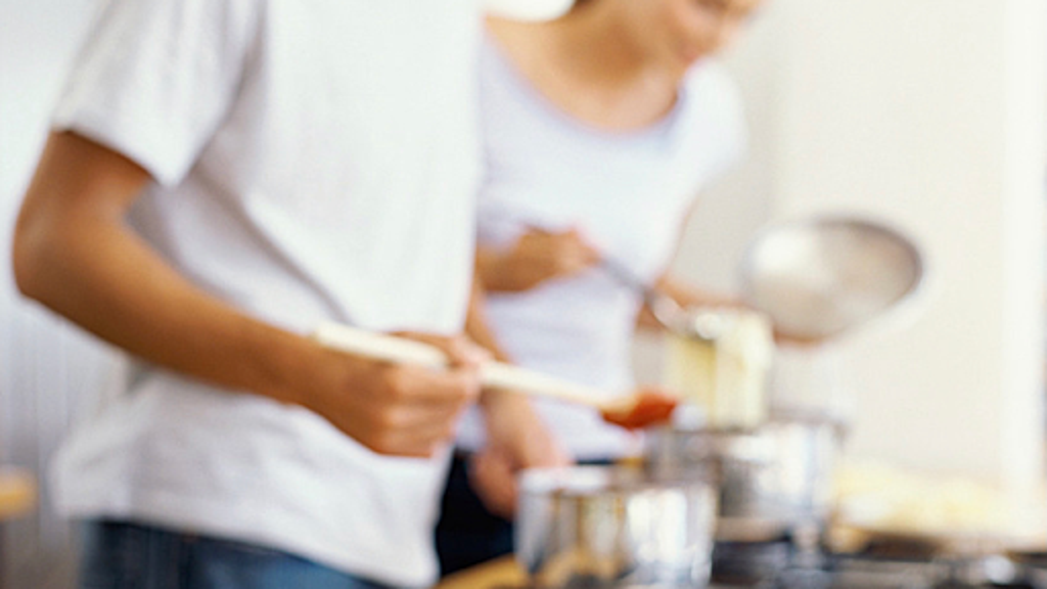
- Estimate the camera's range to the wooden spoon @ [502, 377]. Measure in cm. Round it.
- It's about 155cm away.
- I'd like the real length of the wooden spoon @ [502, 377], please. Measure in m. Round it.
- Somewhere around 0.28m.
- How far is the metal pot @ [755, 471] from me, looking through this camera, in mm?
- It's roughly 2017mm from the lens.
